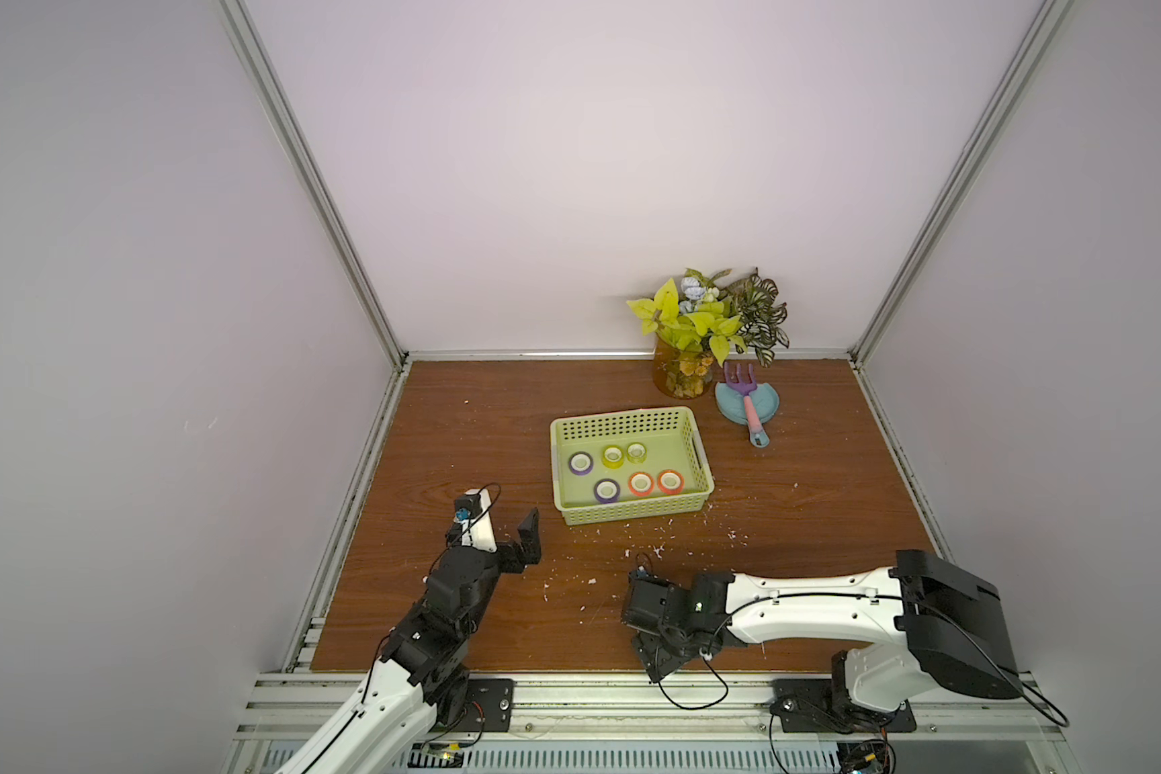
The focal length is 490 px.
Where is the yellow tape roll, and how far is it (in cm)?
(613, 455), 103.3 cm
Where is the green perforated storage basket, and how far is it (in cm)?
(605, 468), 102.0 cm
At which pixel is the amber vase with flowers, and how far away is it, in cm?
(694, 321), 93.5 cm
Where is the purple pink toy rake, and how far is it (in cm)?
(747, 385), 116.6 cm
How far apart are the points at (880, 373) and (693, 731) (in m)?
0.941
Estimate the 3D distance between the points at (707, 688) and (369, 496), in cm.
73.1
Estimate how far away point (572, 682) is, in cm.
78.6
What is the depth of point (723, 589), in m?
0.568
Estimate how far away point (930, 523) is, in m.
0.994
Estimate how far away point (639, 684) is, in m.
0.784
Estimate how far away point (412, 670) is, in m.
0.575
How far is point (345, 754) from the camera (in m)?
0.500
